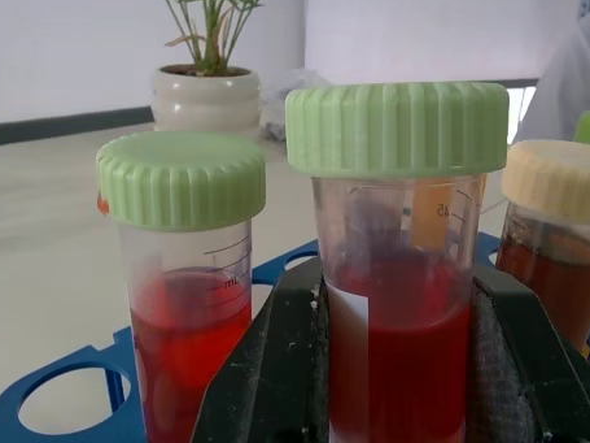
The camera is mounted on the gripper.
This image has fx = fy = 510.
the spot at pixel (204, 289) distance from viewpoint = 11 centimetres
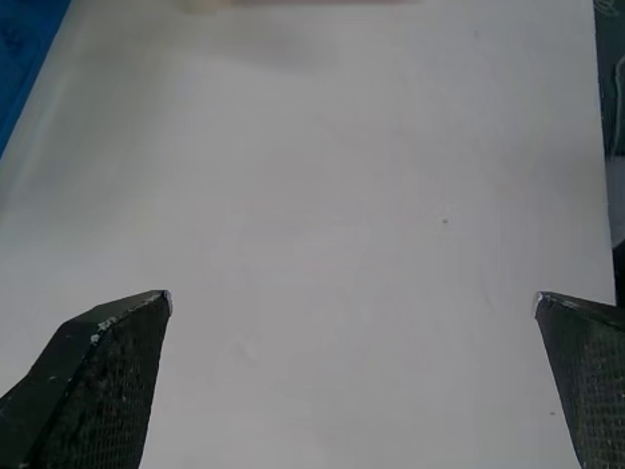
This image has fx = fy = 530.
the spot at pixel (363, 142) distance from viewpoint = 23 centimetres
